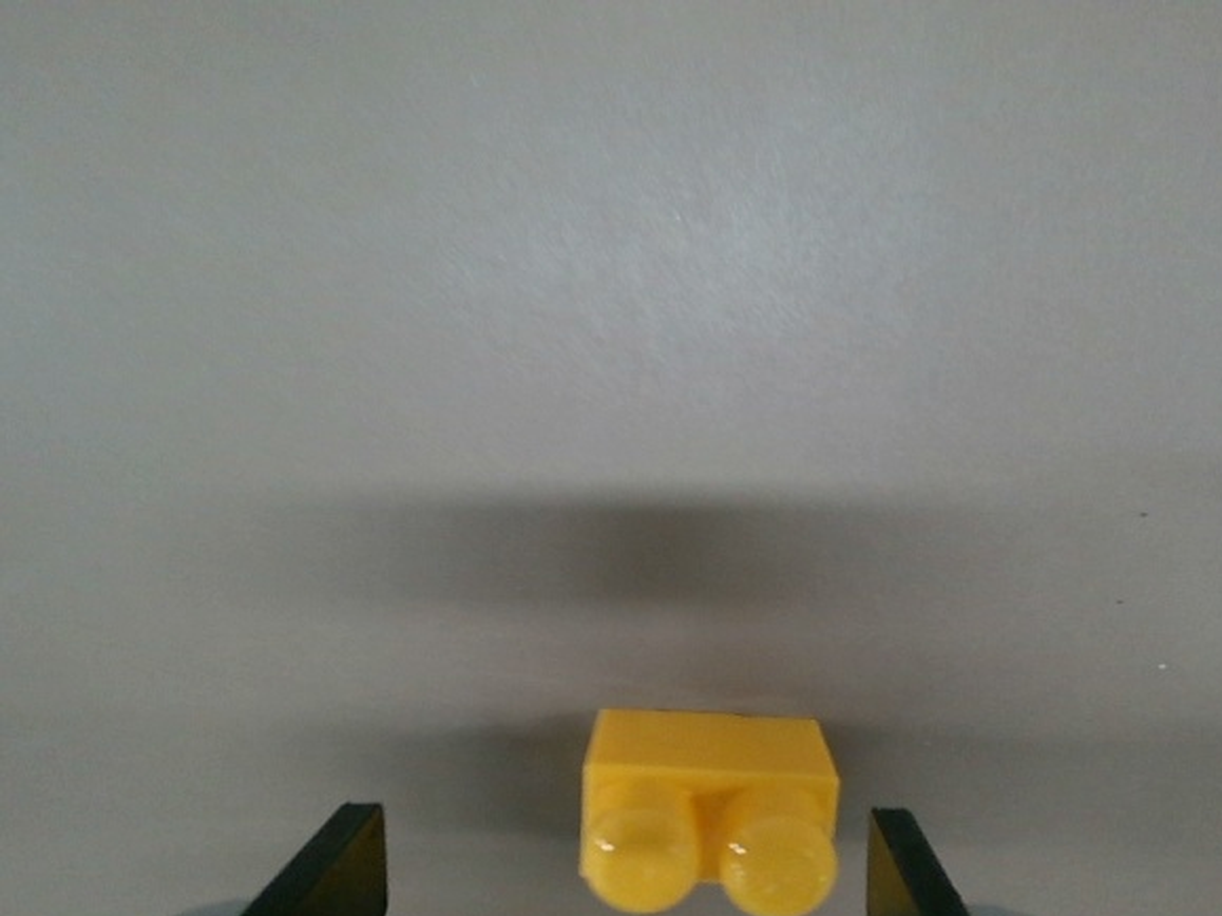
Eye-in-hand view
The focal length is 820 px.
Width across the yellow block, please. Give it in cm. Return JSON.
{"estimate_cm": 6.4}

